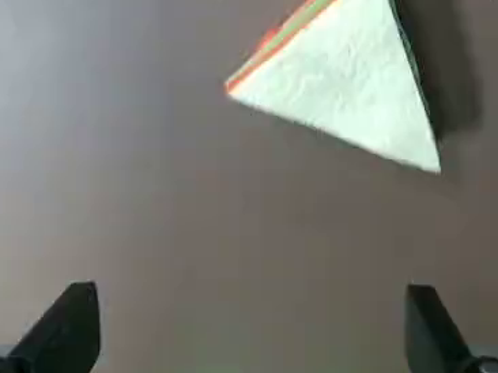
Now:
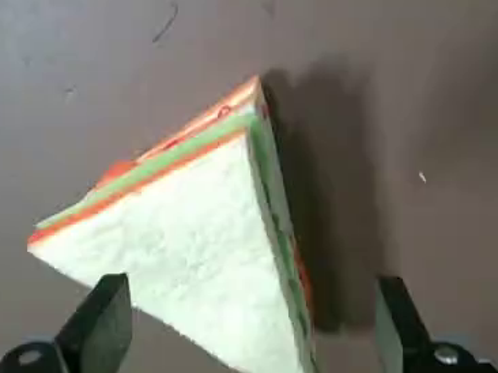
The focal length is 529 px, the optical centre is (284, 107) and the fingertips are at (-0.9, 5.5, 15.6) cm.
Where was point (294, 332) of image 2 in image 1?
[426, 115]
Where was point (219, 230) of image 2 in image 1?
[367, 42]
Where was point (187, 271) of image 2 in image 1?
[345, 82]
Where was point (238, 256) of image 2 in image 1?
[381, 60]
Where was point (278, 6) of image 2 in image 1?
out of view
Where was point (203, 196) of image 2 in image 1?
[354, 17]
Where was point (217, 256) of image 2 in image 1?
[366, 64]
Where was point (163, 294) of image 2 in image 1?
[330, 106]
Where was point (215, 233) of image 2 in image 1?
[364, 45]
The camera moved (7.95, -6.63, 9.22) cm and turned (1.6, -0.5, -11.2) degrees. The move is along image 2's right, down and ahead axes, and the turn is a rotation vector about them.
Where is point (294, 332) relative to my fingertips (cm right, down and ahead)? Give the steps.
Match in image 1: (426, 115)
Lens distortion: small
Without the rotation = (426, 115) rotated by (-1.6, 0.5, 11.2) degrees = (425, 158)
Parallax in y = 158 - 332 = -174 px
Pixels from centre = 158 - 107 = 51 px
Depth = (focal length * move down - pixels from centre * move ahead) / parallax = (529 * (-6.63) - 51 * 9.22) / (-174) = (-3507.27 - 470.22) / (-174) = -3977.49 / (-174) = 22.9 cm
Right of the camera = (x - centre x) * depth / focal length = (294 - 284) * 22.9 / 529 = 0.4 cm
Down from the camera = (y - centre y) * depth / focal length = (332 - 107) * 22.9 / 529 = 9.7 cm
Offset = (right, down, depth) - fingertips = (0.4, 9.7, 22.9) - (-0.9, 5.5, 15.6) = (1.3, 4.2, 7.3) cm
Would closing now pinch that exact spot? no
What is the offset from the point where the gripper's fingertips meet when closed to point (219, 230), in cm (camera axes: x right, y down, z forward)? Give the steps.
Match in image 1: (367, 42)
Lens distortion: small
Without the rotation = (367, 42) rotated by (-1.6, 0.5, 11.2) degrees = (381, 75)
Parallax in x = 381 - 219 = 162 px
Pixels from centre = 381 - 284 = 97 px
Depth = (focal length * move right - pixels from centre * move ahead) / parallax = (529 * 7.95 - 97 * 9.22) / 162 = (4205.55 - 894.34) / 162 = 3311.21 / 162 = 20.4 cm
Right of the camera = (x - centre x) * depth / focal length = (219 - 284) * 20.4 / 529 = -2.5 cm
Down from the camera = (y - centre y) * depth / focal length = (230 - 107) * 20.4 / 529 = 4.7 cm
Offset = (right, down, depth) - fingertips = (-2.5, 4.7, 20.4) - (-0.9, 5.5, 15.6) = (-1.6, -0.8, 4.8) cm
Would closing now pinch that exact spot? no
